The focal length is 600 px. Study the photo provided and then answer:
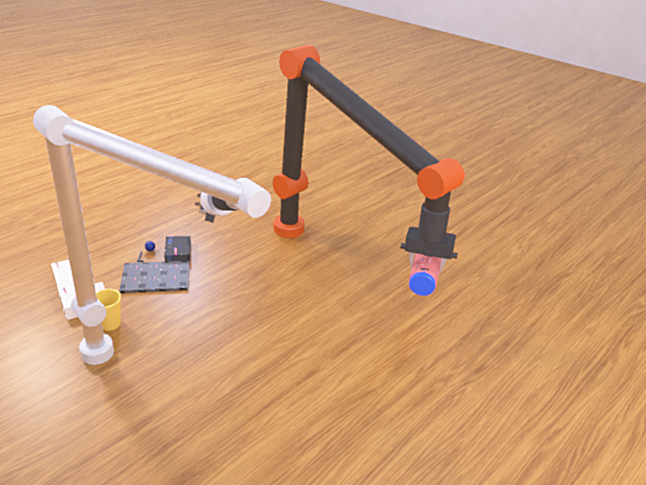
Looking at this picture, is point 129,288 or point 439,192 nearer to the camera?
point 439,192

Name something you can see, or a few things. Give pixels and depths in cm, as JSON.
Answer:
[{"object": "box", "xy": [64, 287], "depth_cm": 145.0}, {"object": "cup", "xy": [112, 308], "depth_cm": 135.0}, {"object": "jar", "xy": [424, 274], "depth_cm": 139.1}]

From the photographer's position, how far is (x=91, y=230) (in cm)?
172.4

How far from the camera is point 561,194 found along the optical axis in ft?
6.816

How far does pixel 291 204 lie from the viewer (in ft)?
5.613

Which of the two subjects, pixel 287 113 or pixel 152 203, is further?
pixel 152 203

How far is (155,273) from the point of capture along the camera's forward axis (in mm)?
1561

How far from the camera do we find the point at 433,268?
1.419 metres

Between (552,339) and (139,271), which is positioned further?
(139,271)

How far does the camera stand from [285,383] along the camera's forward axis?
1.291 meters

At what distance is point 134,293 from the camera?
1505mm

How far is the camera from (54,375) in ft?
4.145

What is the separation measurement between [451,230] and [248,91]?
132.3cm

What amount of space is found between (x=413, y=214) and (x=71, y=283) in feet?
3.393

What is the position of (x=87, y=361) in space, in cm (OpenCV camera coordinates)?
(-51.5, 26.0, 128.8)

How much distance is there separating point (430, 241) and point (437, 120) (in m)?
1.328

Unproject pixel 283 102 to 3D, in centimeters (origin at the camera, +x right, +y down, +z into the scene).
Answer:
(-17.4, -61.6, 264.1)

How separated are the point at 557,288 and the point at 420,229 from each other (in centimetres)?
50.7
